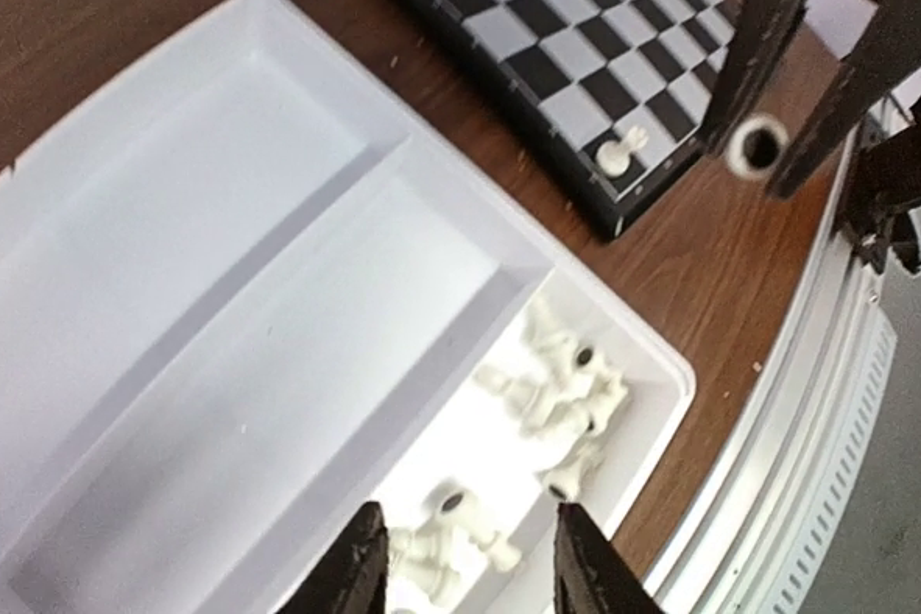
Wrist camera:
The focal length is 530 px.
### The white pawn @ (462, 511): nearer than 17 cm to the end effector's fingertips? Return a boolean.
True

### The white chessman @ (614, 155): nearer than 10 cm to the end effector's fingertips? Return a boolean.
False

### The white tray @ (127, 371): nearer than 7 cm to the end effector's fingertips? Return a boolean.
False

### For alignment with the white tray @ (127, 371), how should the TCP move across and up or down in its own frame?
Left: 13.7 cm, down: 2.7 cm

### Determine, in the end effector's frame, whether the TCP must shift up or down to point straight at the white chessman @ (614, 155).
Up

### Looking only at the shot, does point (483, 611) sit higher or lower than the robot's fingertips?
Lower

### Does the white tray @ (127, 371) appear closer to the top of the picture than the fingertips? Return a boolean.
True

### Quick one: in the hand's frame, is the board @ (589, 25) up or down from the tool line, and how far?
Up: 9.3 cm

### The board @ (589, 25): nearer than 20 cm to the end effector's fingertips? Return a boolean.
False

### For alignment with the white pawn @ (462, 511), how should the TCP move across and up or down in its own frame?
Left: 0.4 cm, down: 8.2 cm

